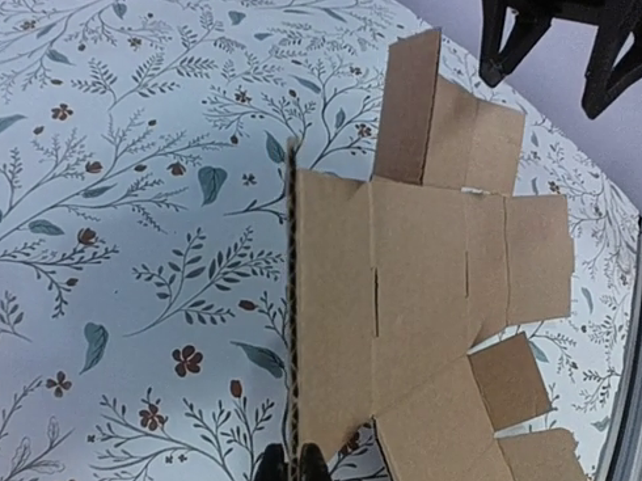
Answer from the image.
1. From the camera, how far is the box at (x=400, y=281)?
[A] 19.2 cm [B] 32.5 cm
A
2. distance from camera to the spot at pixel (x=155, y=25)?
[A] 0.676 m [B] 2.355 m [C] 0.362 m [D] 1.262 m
C
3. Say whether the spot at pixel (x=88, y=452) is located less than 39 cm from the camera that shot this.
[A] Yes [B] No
A
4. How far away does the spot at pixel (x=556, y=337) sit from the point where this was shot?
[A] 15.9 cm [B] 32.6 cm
B
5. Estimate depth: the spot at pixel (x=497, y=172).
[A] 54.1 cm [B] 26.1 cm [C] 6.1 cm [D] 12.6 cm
B
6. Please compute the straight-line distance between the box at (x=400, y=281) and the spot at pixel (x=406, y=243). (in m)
0.017 m
